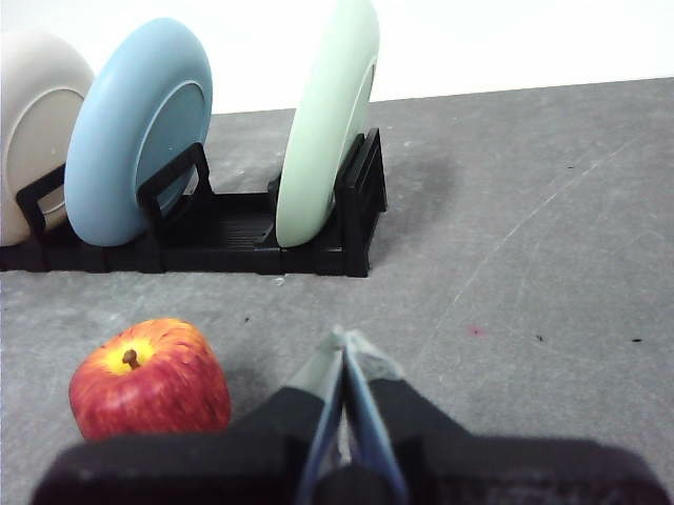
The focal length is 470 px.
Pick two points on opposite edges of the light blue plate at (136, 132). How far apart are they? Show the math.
True span ≈ 18.8 cm
Edges: (95, 245), (183, 24)
Span in the image = √((183 − 95)² + (245 − 24)²) = 238 px
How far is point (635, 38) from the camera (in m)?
0.642
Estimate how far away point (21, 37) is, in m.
0.371
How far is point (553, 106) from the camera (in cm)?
62.0
